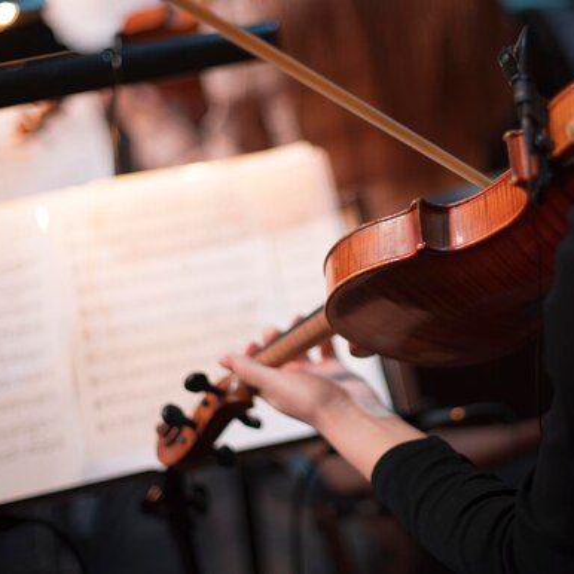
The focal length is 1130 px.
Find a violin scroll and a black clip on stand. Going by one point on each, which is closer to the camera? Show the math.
Violin scroll: pixel (202, 421), depth ≈ 90.6 cm
Black clip on stand: pixel (528, 112), depth ≈ 65.4 cm
Depths: 65.4 < 90.6
Answer: black clip on stand
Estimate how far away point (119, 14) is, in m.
1.19
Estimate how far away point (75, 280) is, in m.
1.00
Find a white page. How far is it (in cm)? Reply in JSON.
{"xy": [191, 287], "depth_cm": 100.7}
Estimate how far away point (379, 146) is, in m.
1.39
